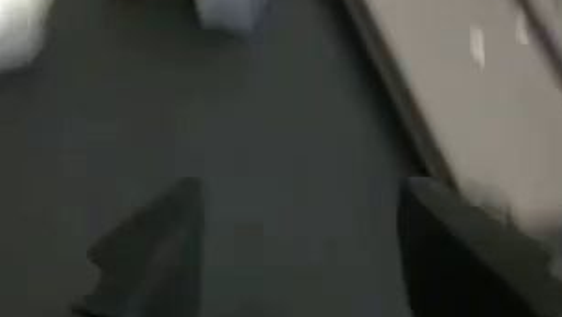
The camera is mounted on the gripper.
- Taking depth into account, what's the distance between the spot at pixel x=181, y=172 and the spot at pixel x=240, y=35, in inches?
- 4.5 inches
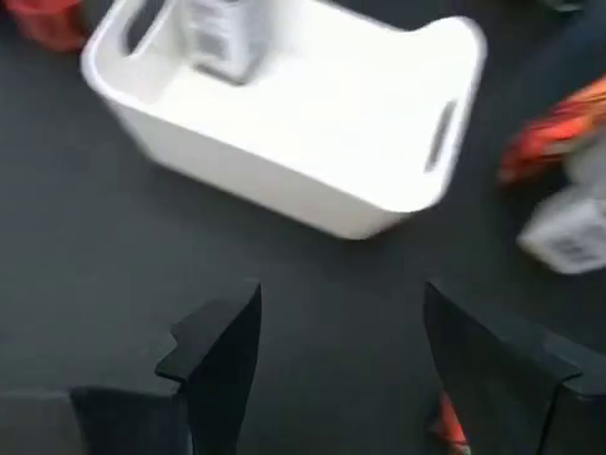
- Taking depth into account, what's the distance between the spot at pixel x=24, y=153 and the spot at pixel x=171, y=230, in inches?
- 4.4 inches
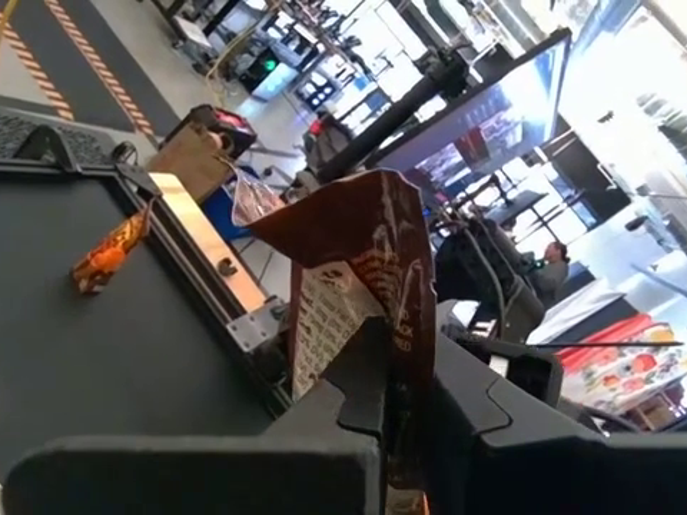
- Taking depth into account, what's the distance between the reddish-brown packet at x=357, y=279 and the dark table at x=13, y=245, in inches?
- 20.5 inches
